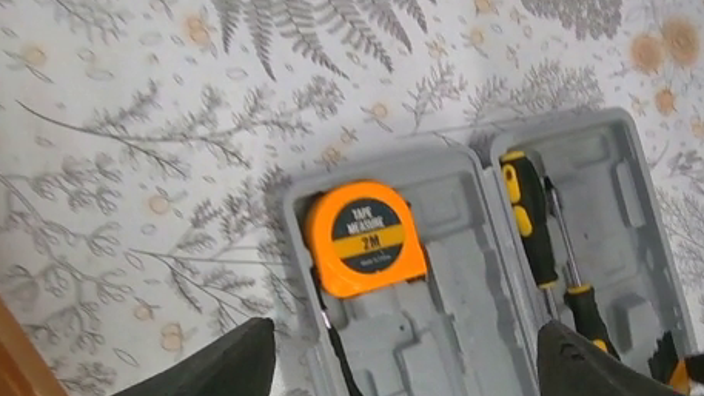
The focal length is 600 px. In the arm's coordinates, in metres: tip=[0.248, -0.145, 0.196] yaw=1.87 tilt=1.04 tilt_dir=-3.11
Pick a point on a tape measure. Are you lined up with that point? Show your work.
Tape measure: at (361, 234)
Going straight down, the gripper lands at: (263, 326)
Offset right in the image ≈ 0.044 m
Offset up in the image ≈ 0.047 m
Image right, in the arm's axes = (cos(yaw), sin(yaw)) = (cos(1.87), sin(1.87)) = (-0.295, 0.956)
Image up, in the arm's axes = (-sin(yaw), cos(yaw)) = (-0.956, -0.295)
Move = offset right * image right + offset up * image up = 0.044 * (-0.295, 0.956) + 0.047 * (-0.956, -0.295) = (-0.058, 0.028) m
Goal = tip + move = (0.248, -0.145) + (-0.058, 0.028) = (0.190, -0.117) m
Distance to move = sqrt((-0.058)^2 + 0.028^2) = 0.064 m
Lined up (within 0.02 m)? 0.064 >= 0.02, so no
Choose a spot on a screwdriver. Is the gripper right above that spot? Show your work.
Screwdriver: at (522, 179)
Going straight down, the gripper lands at: (263, 326)
Offset right in the image ≈ 0.145 m
Offset up in the image ≈ 0.086 m
Image right, in the arm's axes = (cos(yaw), sin(yaw)) = (cos(1.87), sin(1.87)) = (-0.295, 0.956)
Image up, in the arm's axes = (-sin(yaw), cos(yaw)) = (-0.956, -0.295)
Move = offset right * image right + offset up * image up = 0.145 * (-0.295, 0.956) + 0.086 * (-0.956, -0.295) = (-0.125, 0.113) m
Goal = tip + move = (0.248, -0.145) + (-0.125, 0.113) = (0.123, -0.032) m
Distance to move = sqrt((-0.125)^2 + 0.113^2) = 0.169 m
Lined up (within 0.02 m)? 0.169 >= 0.02, so no
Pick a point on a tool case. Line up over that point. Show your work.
Tool case: at (439, 345)
Going straight down, the gripper lands at: (263, 326)
Offset right in the image ≈ 0.097 m
Offset up in the image ≈ -0.012 m
Image right, in the arm's axes = (cos(yaw), sin(yaw)) = (cos(1.87), sin(1.87)) = (-0.295, 0.956)
Image up, in the arm's axes = (-sin(yaw), cos(yaw)) = (-0.956, -0.295)
Move = offset right * image right + offset up * image up = 0.097 * (-0.295, 0.956) + (-0.012) * (-0.956, -0.295) = (-0.017, 0.096) m
Goal = tip + move = (0.248, -0.145) + (-0.017, 0.096) = (0.231, -0.049) m
Distance to move = sqrt((-0.017)^2 + 0.096^2) = 0.097 m
Already lined up (within 0.02 m)? 0.097 >= 0.02, so no
